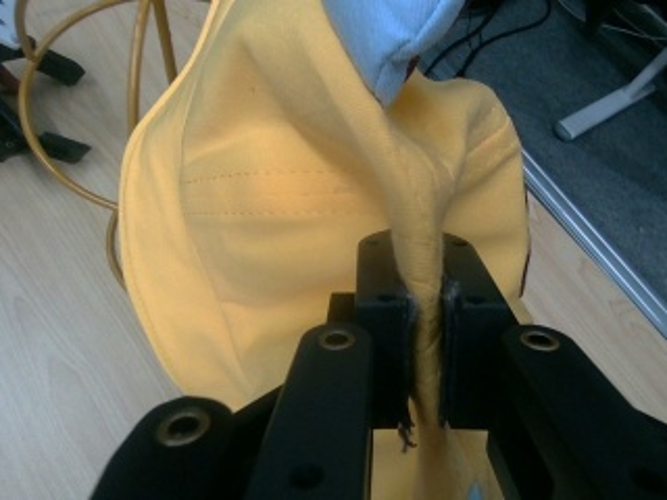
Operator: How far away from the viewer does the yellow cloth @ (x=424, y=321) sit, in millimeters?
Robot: Its depth is about 88 millimeters.
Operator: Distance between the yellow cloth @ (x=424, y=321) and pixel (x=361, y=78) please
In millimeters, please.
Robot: Roughly 50 millimeters.
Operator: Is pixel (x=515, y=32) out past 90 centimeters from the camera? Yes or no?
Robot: Yes.
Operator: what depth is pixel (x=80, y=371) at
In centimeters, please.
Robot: I'd say 36.4 centimeters.
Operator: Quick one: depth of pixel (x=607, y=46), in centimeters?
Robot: 162.1 centimeters or so.
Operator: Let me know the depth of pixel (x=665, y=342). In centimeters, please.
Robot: Maybe 44.7 centimeters.
